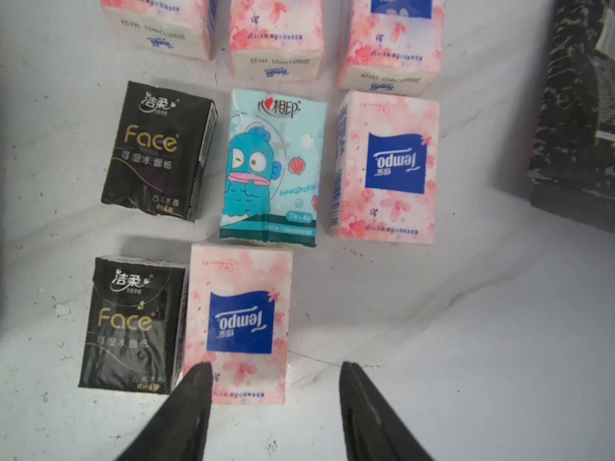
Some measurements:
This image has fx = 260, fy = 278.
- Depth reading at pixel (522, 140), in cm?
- 18.9 cm.
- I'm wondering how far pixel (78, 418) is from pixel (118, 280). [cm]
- 8.9 cm or so.
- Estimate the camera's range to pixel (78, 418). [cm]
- 13.5 cm, roughly.
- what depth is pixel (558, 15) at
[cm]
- About 18.8 cm from the camera.
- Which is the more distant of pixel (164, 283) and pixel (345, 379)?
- Pixel (164, 283) is further away.
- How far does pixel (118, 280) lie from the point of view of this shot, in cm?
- 12.0 cm, roughly.
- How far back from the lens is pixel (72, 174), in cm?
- Estimated at 13.8 cm.
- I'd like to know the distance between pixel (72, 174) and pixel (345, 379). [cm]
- Close to 17.8 cm.
